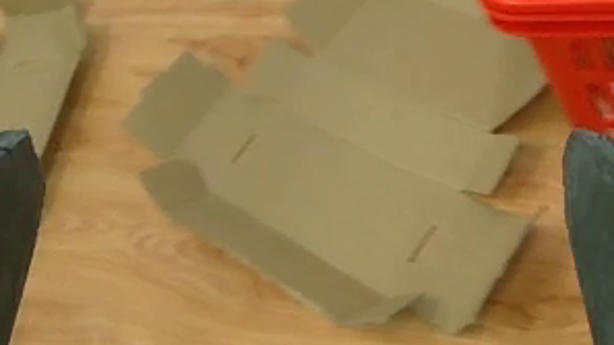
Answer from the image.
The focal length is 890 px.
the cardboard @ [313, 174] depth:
669 mm.
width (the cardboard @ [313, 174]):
176 mm.
